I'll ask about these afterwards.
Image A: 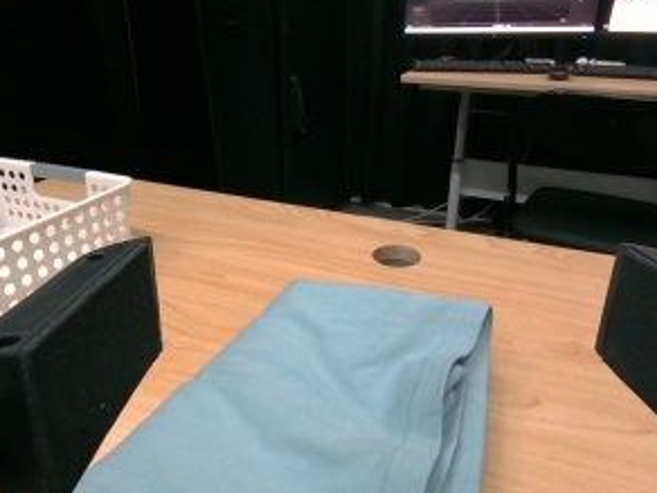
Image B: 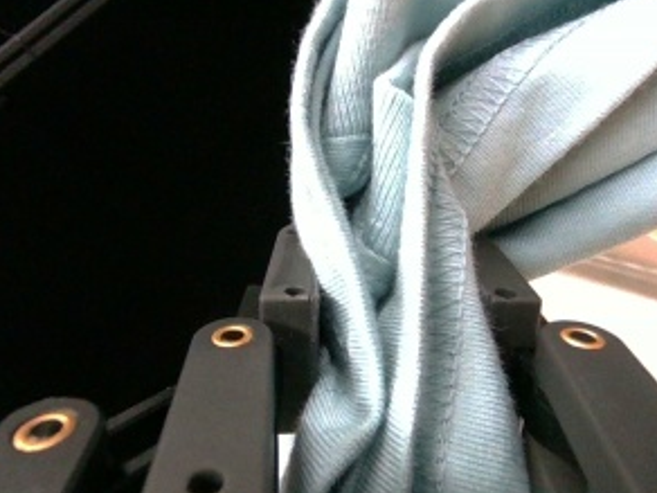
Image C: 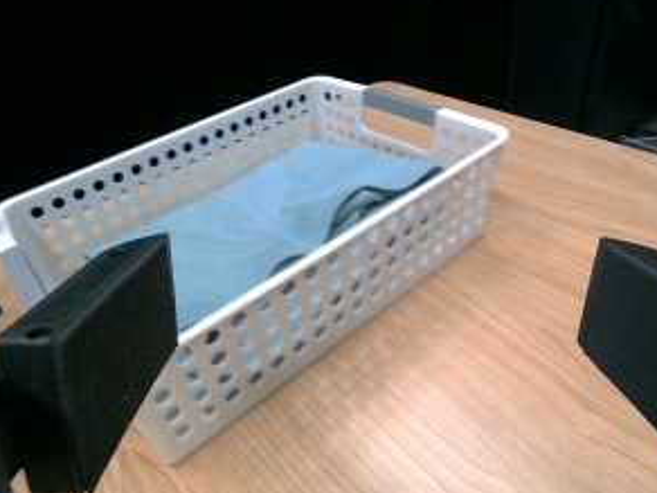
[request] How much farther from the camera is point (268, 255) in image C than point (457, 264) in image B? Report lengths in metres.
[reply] 0.22 m
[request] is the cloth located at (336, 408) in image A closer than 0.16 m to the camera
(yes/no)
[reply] No
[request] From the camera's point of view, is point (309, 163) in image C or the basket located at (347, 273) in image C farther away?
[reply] Point (309, 163) in image C
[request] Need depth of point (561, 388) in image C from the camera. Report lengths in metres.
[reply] Approx. 0.26 m
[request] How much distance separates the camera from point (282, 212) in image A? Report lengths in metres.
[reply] Approx. 0.62 m
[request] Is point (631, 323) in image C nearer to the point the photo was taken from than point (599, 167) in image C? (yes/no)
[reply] Yes
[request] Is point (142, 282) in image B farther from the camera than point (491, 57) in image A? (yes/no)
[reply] No
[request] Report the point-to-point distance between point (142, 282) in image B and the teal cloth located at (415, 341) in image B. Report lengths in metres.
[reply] Approx. 0.89 m
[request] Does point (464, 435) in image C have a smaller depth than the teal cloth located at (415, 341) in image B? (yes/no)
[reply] No
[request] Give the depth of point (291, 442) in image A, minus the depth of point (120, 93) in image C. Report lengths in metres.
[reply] -0.77 m
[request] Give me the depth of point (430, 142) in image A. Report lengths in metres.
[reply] Approx. 2.21 m
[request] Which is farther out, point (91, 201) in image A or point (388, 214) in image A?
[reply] Point (388, 214) in image A
